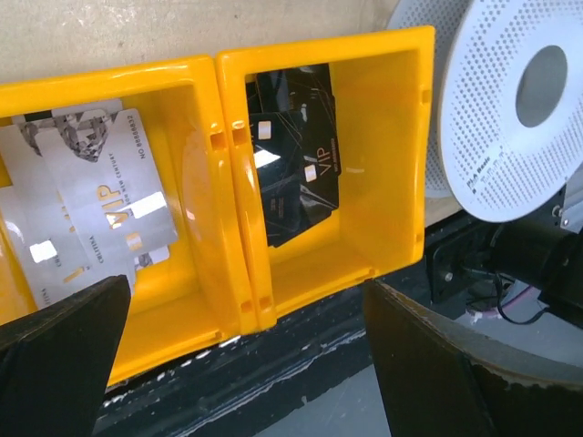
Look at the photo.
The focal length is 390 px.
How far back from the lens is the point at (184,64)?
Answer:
14.9 centimetres
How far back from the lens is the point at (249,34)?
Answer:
23.5 centimetres
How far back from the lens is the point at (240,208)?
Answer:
18.3 centimetres
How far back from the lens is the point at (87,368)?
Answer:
10.8 centimetres
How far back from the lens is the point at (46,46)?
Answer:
18.6 centimetres
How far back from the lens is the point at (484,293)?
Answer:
45.2 centimetres
